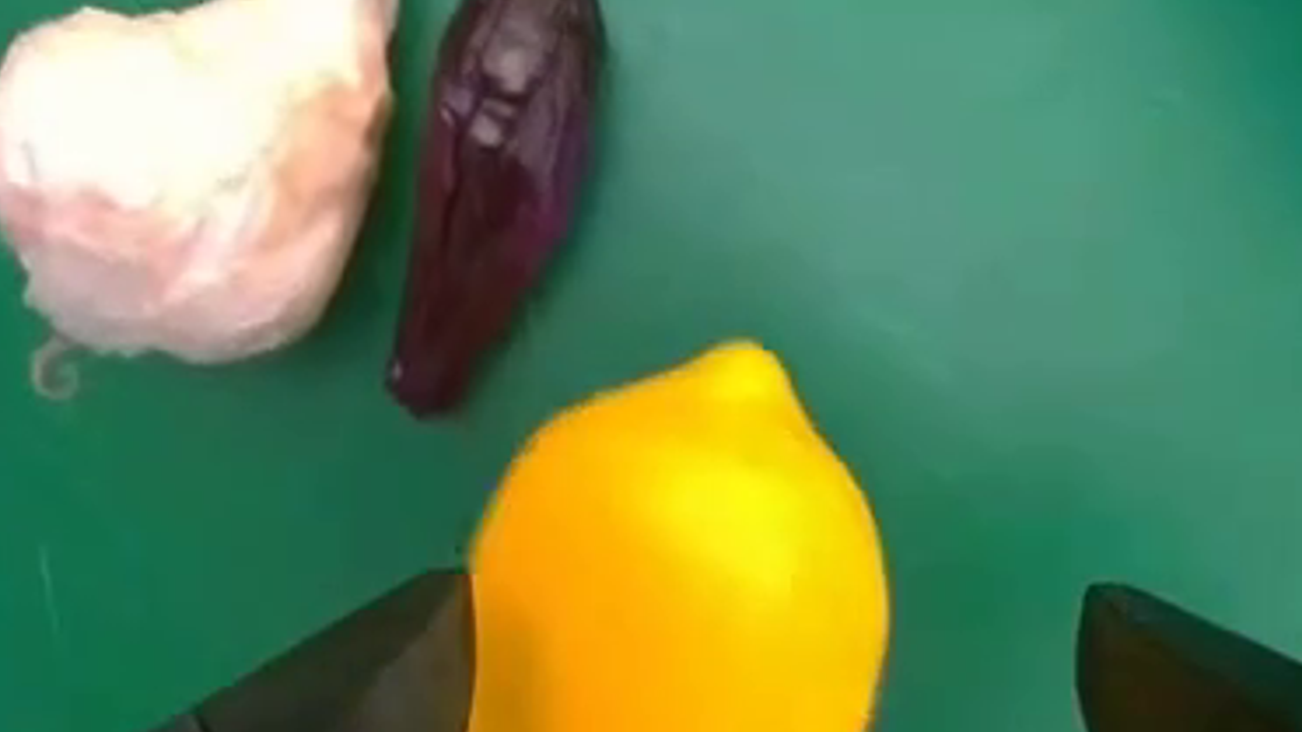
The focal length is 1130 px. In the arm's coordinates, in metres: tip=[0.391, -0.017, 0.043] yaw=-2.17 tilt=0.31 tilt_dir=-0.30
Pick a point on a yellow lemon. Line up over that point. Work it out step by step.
Yellow lemon: pixel (677, 649)
Going straight down, the gripper lands at: (795, 611)
Error right in the image: about -0.011 m
Error up in the image: about -0.004 m
Image right, in the arm's axes = (cos(yaw), sin(yaw)) = (cos(-2.17), sin(-2.17)) = (-0.564, -0.826)
Image up, in the arm's axes = (-sin(yaw), cos(yaw)) = (0.826, -0.564)
Move = error right * image right + error up * image up = -0.011 * (-0.564, -0.826) + (-0.004) * (0.826, -0.564) = (0.003, 0.011) m
Target = tip + move = (0.391, -0.017) + (0.003, 0.011) = (0.394, -0.006) m
Distance to move = sqrt(0.003^2 + 0.011^2) = 0.011 m
Lined up already (within 0.02 m)? 0.011 < 0.02, so yes
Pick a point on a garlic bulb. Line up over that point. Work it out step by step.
Garlic bulb: pixel (197, 124)
Going straight down, the gripper lands at: (795, 611)
Error right in the image: about -0.064 m
Error up in the image: about 0.049 m
Image right, in the arm's axes = (cos(yaw), sin(yaw)) = (cos(-2.17), sin(-2.17)) = (-0.564, -0.826)
Image up, in the arm's axes = (-sin(yaw), cos(yaw)) = (0.826, -0.564)
Move = error right * image right + error up * image up = -0.064 * (-0.564, -0.826) + 0.049 * (0.826, -0.564) = (0.077, 0.025) m
Target = tip + move = (0.391, -0.017) + (0.077, 0.025) = (0.468, 0.008) m
Distance to move = sqrt(0.077^2 + 0.025^2) = 0.081 m
Lined up already (within 0.02 m)? 0.081 >= 0.02, so no
